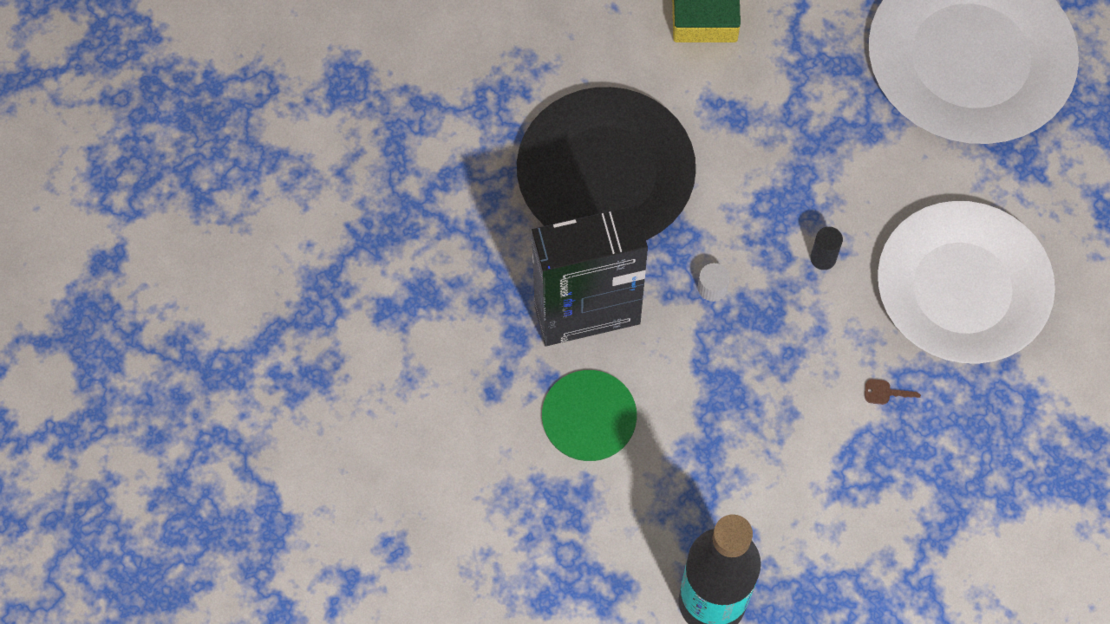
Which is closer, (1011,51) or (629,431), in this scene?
(629,431)

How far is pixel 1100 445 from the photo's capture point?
1.747 meters

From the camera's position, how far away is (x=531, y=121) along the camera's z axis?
73.72 inches

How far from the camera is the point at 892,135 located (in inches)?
73.41

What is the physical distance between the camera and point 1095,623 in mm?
1687

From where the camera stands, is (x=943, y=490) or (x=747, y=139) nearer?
(x=943, y=490)

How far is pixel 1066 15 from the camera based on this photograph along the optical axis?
6.222ft

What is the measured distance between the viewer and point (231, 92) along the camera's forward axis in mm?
1887

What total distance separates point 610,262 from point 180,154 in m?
0.482

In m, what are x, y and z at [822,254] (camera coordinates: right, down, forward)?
(0.249, -0.054, 1.781)

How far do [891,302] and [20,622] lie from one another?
840 millimetres

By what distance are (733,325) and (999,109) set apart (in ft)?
1.139

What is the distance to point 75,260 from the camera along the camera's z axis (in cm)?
182.1

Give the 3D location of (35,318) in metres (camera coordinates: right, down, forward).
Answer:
(-0.488, 0.006, 1.799)

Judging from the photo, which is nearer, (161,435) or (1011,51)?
(161,435)

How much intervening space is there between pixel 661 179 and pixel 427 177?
0.225m

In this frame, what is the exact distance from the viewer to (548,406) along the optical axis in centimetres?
176.0
